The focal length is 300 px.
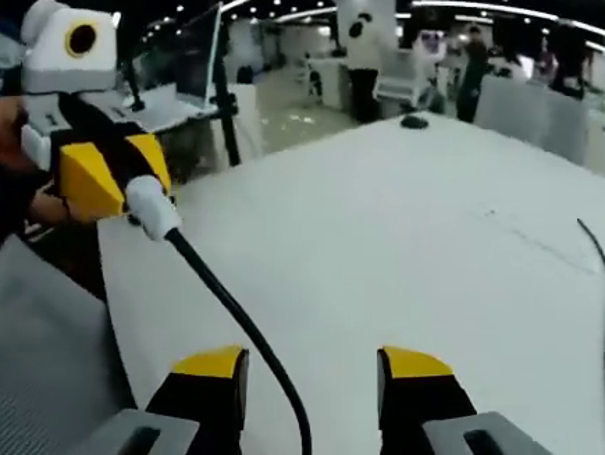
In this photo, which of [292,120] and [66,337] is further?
[292,120]

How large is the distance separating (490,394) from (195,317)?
33.5cm

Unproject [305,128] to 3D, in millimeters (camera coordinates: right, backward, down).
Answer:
(35, -3400, -1183)

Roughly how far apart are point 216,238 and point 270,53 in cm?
550.0

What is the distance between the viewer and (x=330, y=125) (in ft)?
11.14

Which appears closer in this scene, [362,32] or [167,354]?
[167,354]

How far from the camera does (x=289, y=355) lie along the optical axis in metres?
0.28

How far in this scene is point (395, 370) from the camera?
0.278 ft

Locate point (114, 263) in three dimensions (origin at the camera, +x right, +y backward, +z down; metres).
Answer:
(-0.301, -0.403, 0.063)

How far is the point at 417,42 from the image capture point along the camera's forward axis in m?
2.38

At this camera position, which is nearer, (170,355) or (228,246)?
(170,355)

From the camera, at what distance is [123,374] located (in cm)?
26.5

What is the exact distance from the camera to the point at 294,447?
20.0 cm

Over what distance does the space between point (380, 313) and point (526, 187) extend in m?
0.52

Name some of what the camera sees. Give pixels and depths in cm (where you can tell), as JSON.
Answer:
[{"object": "cable", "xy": [263, 344]}, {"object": "gland", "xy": [152, 208], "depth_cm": 12.3}]

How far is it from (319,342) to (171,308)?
7.30 inches

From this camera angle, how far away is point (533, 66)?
2.05 m

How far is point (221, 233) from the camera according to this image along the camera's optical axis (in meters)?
0.46
